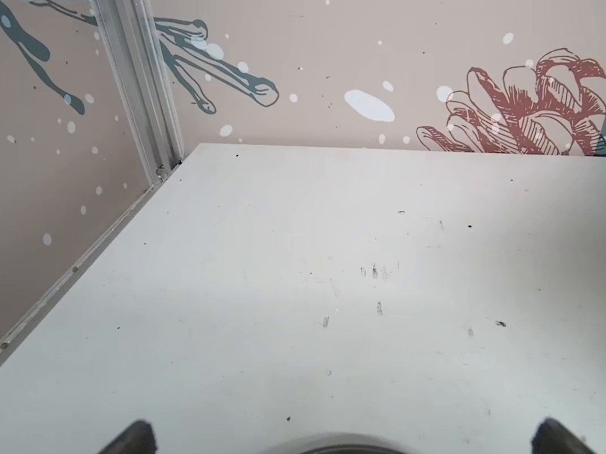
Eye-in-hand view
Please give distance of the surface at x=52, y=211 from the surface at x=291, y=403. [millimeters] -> 303 mm
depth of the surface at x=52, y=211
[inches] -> 15.3 in
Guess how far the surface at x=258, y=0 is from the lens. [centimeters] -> 42.4 cm
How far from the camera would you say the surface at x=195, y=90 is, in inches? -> 19.4 in
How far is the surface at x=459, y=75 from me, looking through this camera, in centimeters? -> 42.2 cm
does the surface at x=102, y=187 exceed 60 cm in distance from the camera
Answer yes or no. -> no
